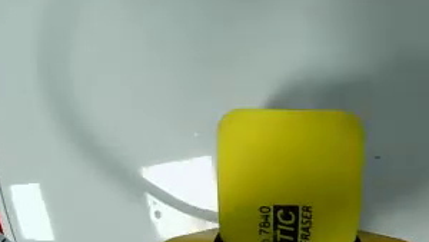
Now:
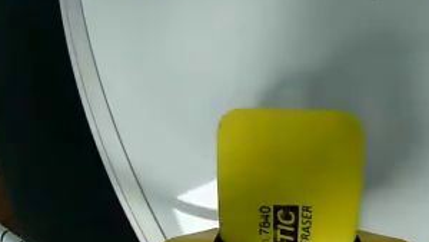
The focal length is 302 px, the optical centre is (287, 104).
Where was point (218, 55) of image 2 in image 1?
[32, 36]
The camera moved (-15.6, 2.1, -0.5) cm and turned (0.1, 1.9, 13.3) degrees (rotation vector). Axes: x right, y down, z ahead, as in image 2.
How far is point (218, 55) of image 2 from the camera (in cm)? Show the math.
Match in image 1: (32, 36)
Lens distortion: too large to triangulate
Depth by eye ~ 15.2 cm
